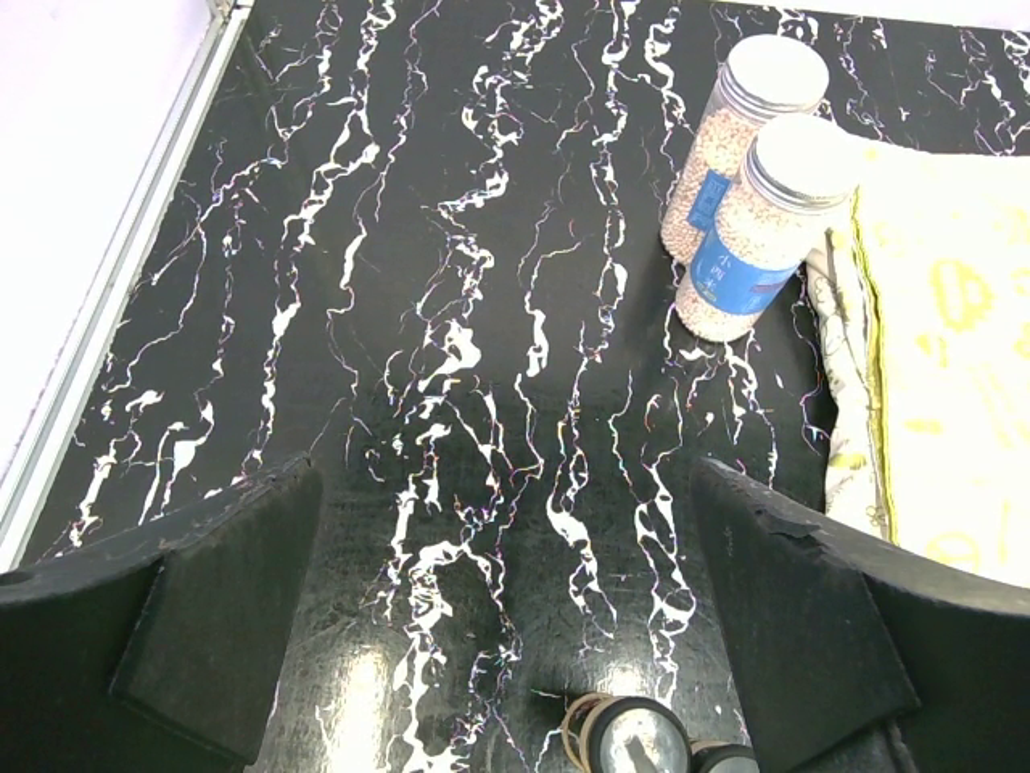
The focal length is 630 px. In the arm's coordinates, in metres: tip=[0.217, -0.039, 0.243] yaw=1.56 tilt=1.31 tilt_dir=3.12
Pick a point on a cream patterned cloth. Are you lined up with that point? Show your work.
Cream patterned cloth: pixel (918, 289)
Spot straight below the gripper: (497, 601)
Offset right in the image ≈ 0.288 m
Offset up in the image ≈ 0.208 m
Image right, in the arm's axes = (cos(yaw), sin(yaw)) = (cos(1.56), sin(1.56)) = (0.011, 1.000)
Image up, in the arm's axes = (-sin(yaw), cos(yaw)) = (-1.000, 0.011)
Move = offset right × image right + offset up × image up = 0.288 × (0.011, 1.000) + 0.208 × (-1.000, 0.011) = (-0.205, 0.290) m
Target = tip + move = (0.217, -0.039) + (-0.205, 0.290) = (0.012, 0.251) m
Distance to move = √((-0.205)² + 0.290²) = 0.355 m
Lined up (within 0.02 m)? 0.355 ≥ 0.02, so no
